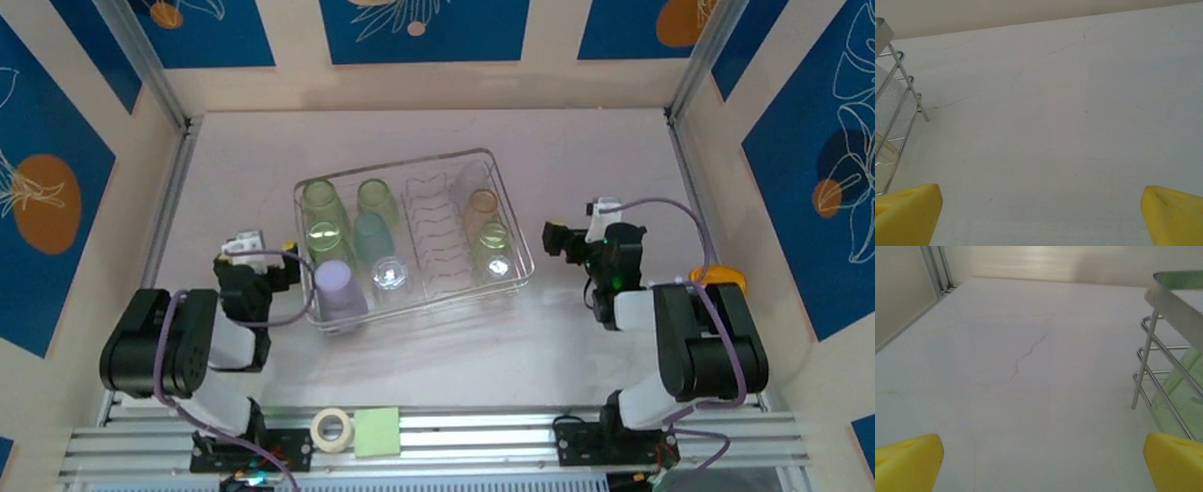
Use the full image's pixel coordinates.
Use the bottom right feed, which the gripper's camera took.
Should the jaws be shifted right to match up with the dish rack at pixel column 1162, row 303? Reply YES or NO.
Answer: YES.
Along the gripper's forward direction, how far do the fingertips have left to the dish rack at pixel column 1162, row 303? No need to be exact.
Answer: 2 inches.
